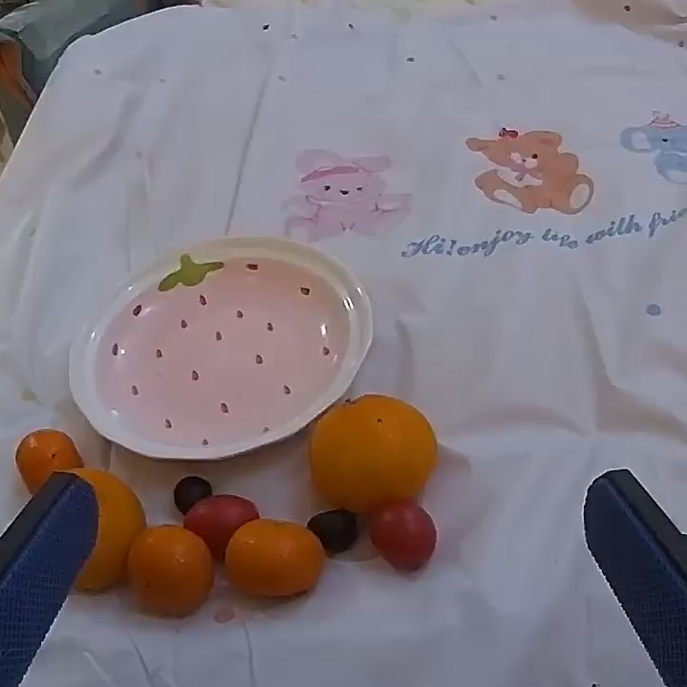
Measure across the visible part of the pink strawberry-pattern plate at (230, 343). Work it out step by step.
Real size: about 19.7 cm
Opposite edges: (75, 399), (366, 296)
Size in pixels = sqrt((366 - 75)^2 + (399 - 296)^2) = 309 px
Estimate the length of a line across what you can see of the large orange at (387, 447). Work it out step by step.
Real size: about 6.2 cm
Opposite edges: (310, 469), (434, 435)
Size in pixels = sqrt((434 - 310)^2 + (469 - 435)^2) = 129 px
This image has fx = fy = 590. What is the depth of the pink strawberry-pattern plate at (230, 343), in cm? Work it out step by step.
Depth = focal length * real size / size in pixels = 590 * 19.7 / 309 = 37.6 cm
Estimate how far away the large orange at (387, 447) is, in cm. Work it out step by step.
Depth = focal length * real size / size in pixels = 590 * 6.2 / 129 = 28.4 cm
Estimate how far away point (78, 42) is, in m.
0.65
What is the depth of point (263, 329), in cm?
40.3
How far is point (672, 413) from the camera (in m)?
0.28
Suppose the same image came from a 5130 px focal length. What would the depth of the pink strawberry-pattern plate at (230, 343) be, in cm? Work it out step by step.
Depth = focal length * real size / size in pixels = 5130 * 19.7 / 309 = 327.1 cm
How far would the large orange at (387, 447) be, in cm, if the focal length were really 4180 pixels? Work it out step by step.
Depth = focal length * real size / size in pixels = 4180 * 6.2 / 129 = 200.9 cm
